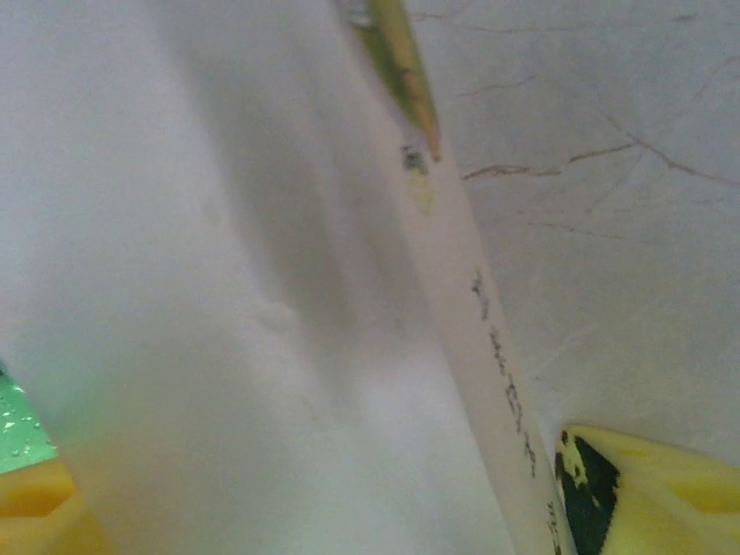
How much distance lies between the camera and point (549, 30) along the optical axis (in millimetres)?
70

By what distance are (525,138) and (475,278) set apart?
0.027 meters

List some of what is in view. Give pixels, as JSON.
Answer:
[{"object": "pale bottle", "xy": [266, 348]}]

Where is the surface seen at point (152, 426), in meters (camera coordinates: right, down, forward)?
(-0.034, 0.023, 0.072)

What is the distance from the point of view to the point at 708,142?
68mm

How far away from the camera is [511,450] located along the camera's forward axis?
0.096m

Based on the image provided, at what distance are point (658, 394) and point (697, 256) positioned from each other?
27mm

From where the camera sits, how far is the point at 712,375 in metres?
0.078

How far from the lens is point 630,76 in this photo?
0.068 metres

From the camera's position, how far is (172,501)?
75mm

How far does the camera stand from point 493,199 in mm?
82

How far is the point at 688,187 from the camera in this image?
71mm

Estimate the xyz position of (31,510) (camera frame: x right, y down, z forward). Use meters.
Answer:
(-0.052, 0.036, 0.071)

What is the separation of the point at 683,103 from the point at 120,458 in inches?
4.09

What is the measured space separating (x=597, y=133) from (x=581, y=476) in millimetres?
61

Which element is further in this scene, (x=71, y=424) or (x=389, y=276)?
(x=389, y=276)

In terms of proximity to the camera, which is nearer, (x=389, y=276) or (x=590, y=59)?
(x=590, y=59)
